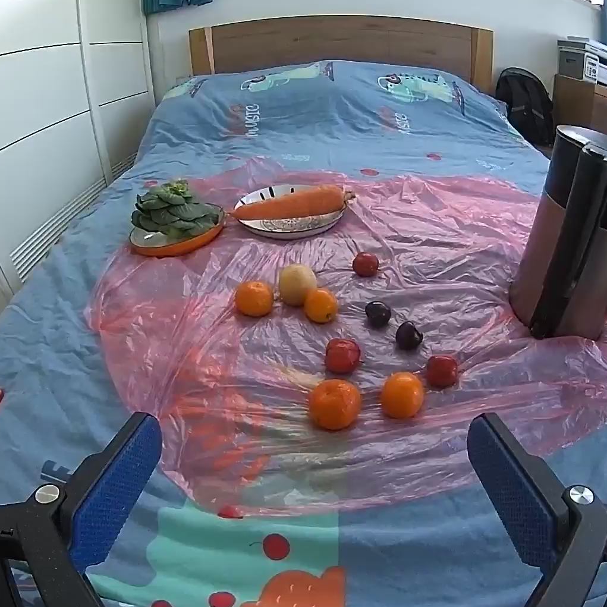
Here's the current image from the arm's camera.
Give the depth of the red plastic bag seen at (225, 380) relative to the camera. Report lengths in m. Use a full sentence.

The depth of the red plastic bag seen at (225, 380) is 0.349 metres.

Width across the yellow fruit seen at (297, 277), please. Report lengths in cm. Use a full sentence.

A gripper closing on the yellow fruit seen at (297, 277) needs an opening of about 4.5 centimetres.

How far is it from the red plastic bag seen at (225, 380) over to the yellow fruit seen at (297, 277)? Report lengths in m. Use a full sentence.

The distance separating the red plastic bag seen at (225, 380) and the yellow fruit seen at (297, 277) is roughly 0.149 metres.

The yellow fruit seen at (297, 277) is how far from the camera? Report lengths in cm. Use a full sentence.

The z-distance from the camera to the yellow fruit seen at (297, 277) is 42.6 centimetres.

